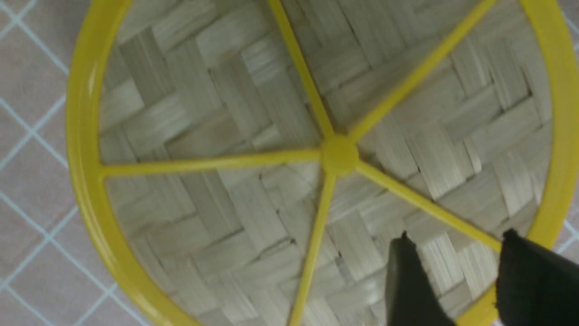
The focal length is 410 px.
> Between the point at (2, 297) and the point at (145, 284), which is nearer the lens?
The point at (145, 284).
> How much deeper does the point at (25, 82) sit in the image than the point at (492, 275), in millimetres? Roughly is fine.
58 millimetres.
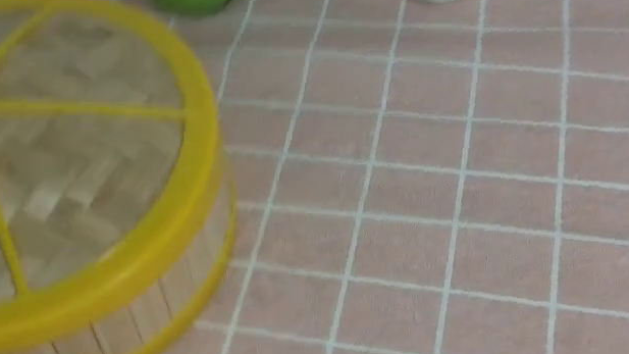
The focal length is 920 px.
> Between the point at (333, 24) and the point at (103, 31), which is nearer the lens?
The point at (103, 31).
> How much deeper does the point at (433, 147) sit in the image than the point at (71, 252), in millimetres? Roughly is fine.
136 millimetres.
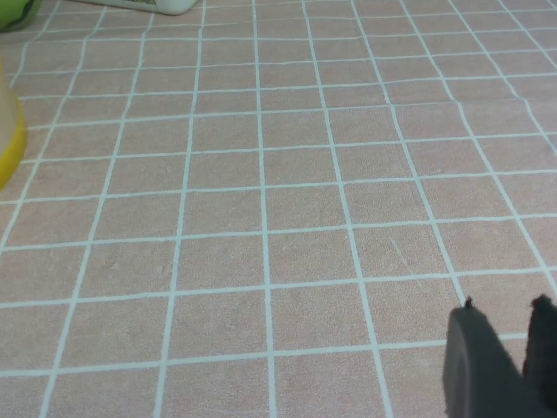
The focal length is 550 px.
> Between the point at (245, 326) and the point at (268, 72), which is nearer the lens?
The point at (245, 326).
